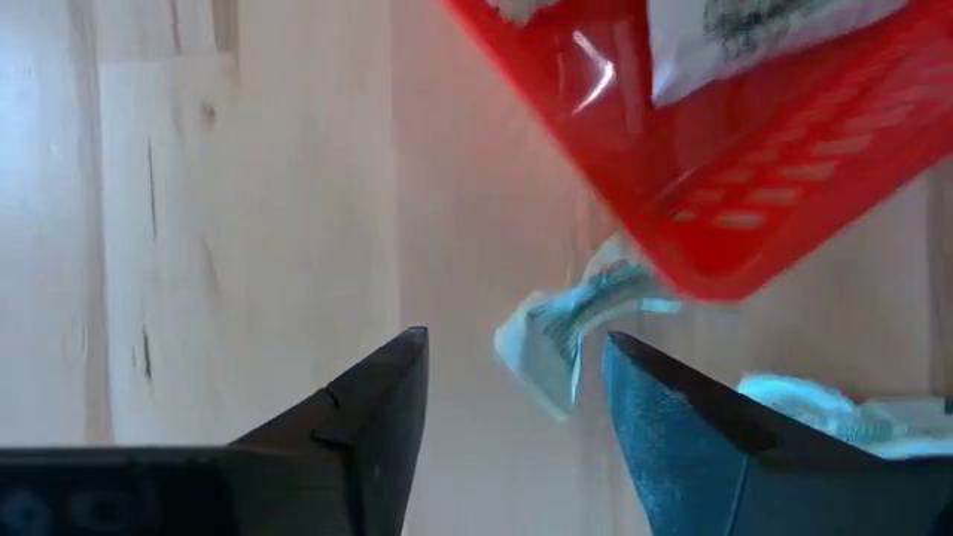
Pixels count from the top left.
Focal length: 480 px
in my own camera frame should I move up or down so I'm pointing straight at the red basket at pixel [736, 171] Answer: Up
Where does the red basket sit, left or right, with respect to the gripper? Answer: Right
